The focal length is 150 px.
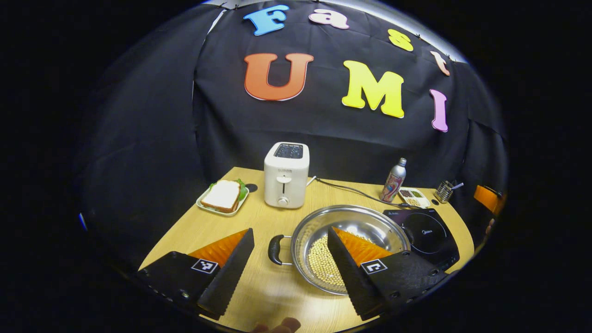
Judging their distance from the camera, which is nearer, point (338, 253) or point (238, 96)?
point (338, 253)

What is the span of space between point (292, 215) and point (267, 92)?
572 millimetres

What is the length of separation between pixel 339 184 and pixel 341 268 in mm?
516

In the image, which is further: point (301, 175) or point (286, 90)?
point (286, 90)

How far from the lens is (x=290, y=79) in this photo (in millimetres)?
540

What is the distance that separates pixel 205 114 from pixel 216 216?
21.48 inches

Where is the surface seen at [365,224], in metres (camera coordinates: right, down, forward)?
(0.180, 0.157, 0.322)

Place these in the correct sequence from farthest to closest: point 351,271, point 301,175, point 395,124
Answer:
1. point 395,124
2. point 301,175
3. point 351,271

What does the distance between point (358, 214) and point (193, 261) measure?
35.4cm

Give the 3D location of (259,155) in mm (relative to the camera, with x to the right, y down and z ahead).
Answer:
(-168, -75, 690)

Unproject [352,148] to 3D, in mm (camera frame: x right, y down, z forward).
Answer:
(276, -116, 662)

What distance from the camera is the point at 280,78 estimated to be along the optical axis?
1.767 feet

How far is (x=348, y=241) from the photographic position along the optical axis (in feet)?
0.37

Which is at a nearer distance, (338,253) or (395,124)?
(338,253)

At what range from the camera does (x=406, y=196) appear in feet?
1.55

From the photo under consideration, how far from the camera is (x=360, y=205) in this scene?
0.47m

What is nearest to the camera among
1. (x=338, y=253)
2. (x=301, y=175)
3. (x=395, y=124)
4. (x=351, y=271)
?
(x=351, y=271)

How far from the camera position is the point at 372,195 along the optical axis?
51.6 cm

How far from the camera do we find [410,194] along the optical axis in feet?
1.59

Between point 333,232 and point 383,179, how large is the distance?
71.1 centimetres

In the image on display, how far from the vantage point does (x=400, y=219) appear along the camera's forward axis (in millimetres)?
320

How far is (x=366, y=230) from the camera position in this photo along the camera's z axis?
0.32 m

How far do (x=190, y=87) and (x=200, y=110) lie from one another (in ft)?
0.51
